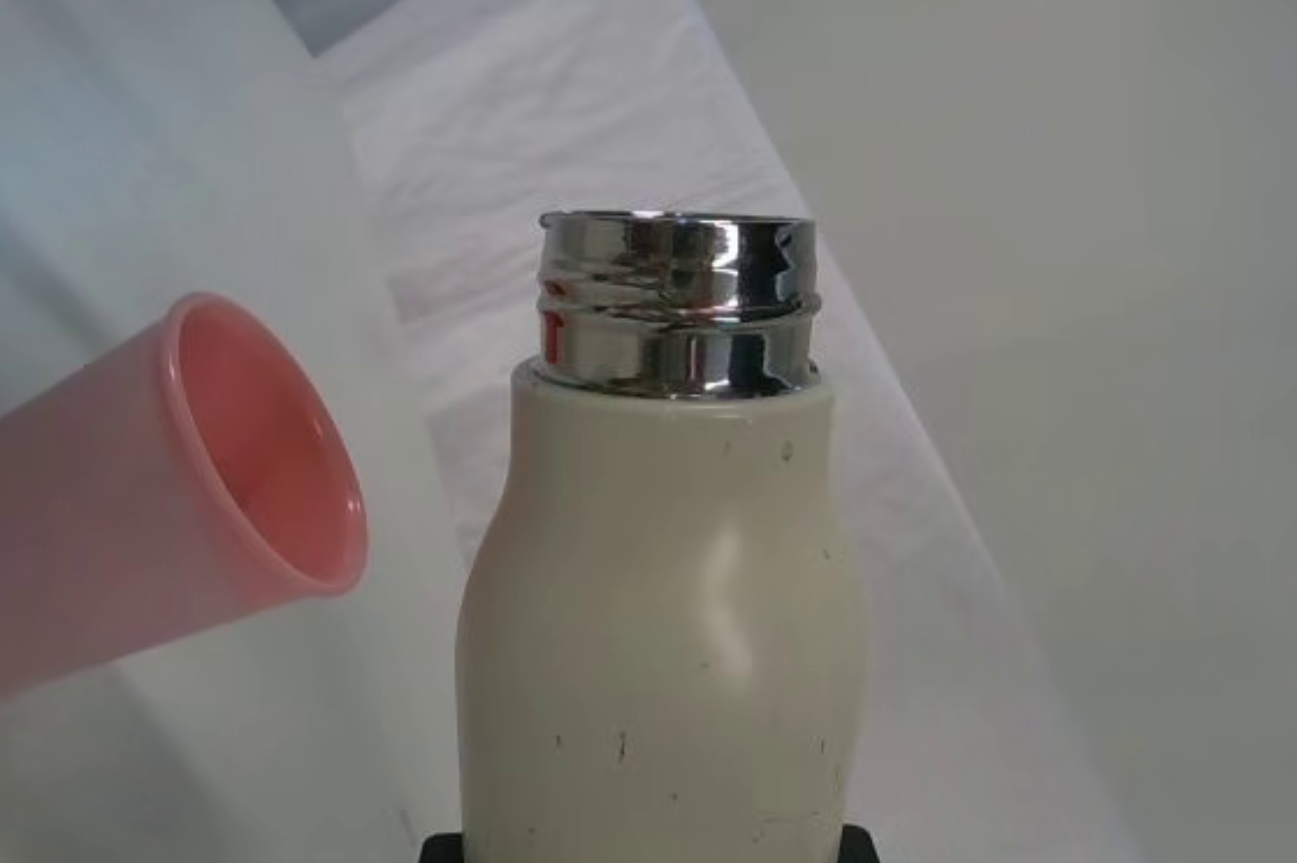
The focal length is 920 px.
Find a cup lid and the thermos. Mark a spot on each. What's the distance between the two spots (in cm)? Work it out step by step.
Cup lid: pixel (119, 534), depth ~ 16.4 cm
Thermos: pixel (655, 701), depth ~ 12.7 cm
Gap across the image ~ 9.8 cm
Depth gap = 16.4 - 12.7 = 3.7 cm
Distance = sqrt(gap across the image**2 + depth gap**2) = sqrt(9.8**2 + 3.7**2) = 10.5 cm
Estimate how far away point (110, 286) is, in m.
0.31
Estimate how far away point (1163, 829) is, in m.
0.69
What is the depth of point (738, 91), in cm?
72.0
